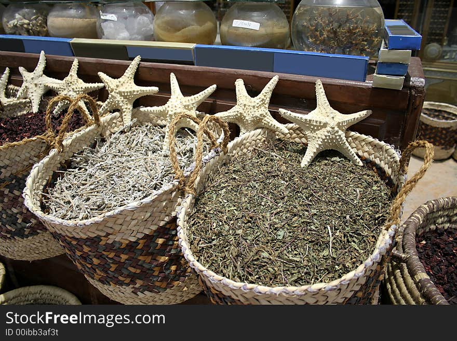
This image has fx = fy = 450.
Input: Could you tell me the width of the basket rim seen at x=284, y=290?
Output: 0.336 m
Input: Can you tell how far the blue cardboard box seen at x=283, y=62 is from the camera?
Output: 1.058 m
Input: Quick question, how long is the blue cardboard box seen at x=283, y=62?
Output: 0.403 m
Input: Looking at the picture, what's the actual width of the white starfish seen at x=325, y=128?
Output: 0.181 m
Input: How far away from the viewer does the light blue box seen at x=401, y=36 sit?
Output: 0.906 m
